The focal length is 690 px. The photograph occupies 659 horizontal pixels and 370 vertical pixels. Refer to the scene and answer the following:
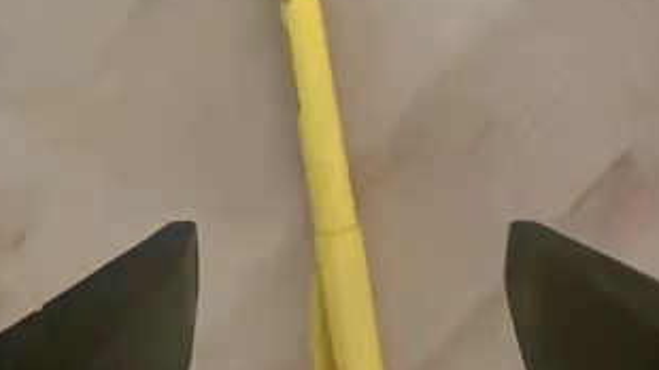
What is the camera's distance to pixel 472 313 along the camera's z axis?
17.7cm

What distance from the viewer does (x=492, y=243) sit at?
17.3 cm

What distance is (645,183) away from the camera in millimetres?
171

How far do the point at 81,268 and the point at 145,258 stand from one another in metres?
0.093

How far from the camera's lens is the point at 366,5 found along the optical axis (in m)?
0.160

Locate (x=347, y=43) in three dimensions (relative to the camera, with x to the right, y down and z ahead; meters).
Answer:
(0.004, -0.034, 0.162)

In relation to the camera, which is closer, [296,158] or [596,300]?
[596,300]

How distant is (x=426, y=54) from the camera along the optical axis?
0.162 meters

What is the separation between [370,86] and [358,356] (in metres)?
0.065

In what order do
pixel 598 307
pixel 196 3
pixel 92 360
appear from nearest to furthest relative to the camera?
pixel 92 360
pixel 598 307
pixel 196 3

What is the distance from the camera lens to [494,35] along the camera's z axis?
0.162 m

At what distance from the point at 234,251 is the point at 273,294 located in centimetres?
1.5

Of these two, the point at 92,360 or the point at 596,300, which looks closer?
the point at 92,360

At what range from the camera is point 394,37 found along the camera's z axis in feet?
0.530

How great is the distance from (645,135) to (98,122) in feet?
0.433

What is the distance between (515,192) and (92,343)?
0.125 metres

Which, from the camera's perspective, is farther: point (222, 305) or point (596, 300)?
point (222, 305)

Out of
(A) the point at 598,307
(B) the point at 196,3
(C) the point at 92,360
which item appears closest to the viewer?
(C) the point at 92,360

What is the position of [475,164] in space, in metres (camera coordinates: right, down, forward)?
(0.035, -0.005, 0.169)

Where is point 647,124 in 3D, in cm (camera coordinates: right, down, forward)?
(7.6, -1.5, 16.7)

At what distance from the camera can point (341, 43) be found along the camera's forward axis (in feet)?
0.530

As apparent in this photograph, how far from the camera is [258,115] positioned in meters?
0.165

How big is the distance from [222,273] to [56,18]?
7.4 cm
